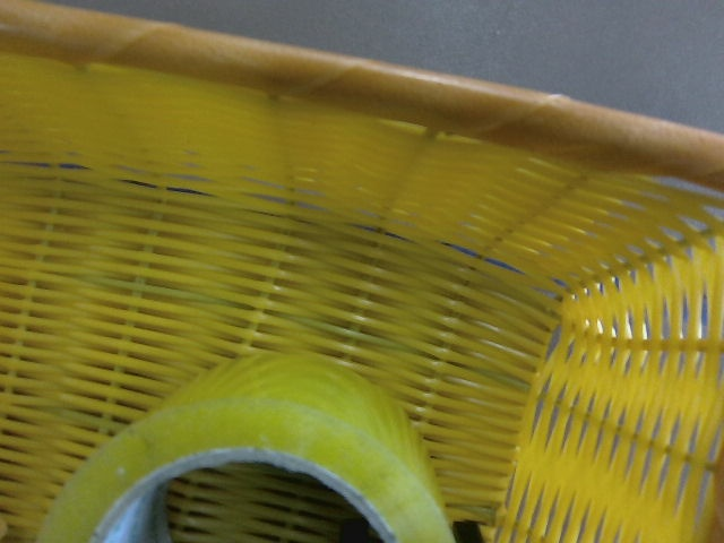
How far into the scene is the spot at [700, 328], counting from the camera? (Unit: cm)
Roughly 13.5 cm from the viewpoint.

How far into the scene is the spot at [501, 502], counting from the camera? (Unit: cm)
Roughly 17.4 cm from the viewpoint.

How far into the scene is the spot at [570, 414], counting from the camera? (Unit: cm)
Roughly 16.0 cm from the viewpoint.

